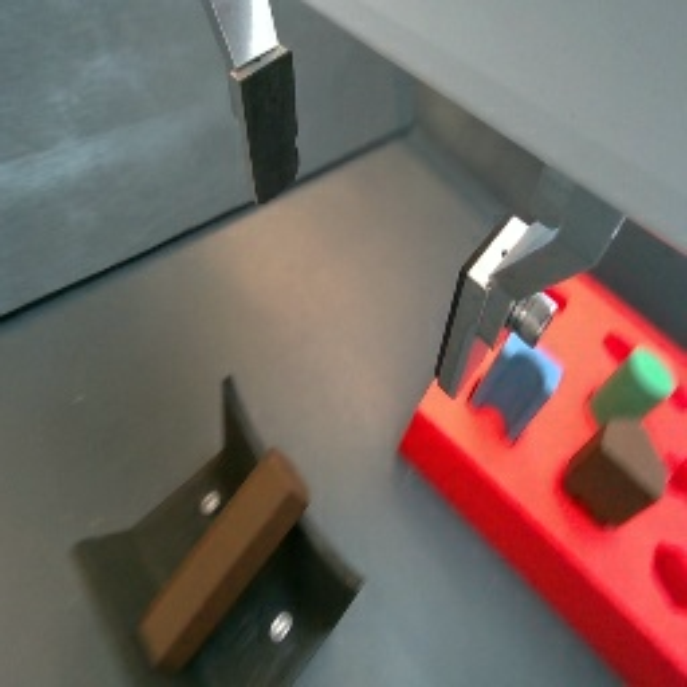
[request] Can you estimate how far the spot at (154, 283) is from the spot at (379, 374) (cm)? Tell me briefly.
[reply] Measured point to point, the spot at (379, 374) and the spot at (154, 283) are 20.9 cm apart.
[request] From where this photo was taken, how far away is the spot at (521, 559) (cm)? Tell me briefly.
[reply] Measured from the camera, the spot at (521, 559) is 30.3 cm away.
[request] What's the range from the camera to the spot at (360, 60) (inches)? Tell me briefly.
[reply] The spot at (360, 60) is at a depth of 20.6 in.
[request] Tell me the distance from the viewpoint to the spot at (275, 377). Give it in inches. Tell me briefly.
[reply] The spot at (275, 377) lies at roughly 13.8 in from the camera.
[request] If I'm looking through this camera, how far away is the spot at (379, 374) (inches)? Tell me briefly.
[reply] The spot at (379, 374) is at a depth of 14.7 in.
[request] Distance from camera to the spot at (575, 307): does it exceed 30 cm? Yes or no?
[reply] yes
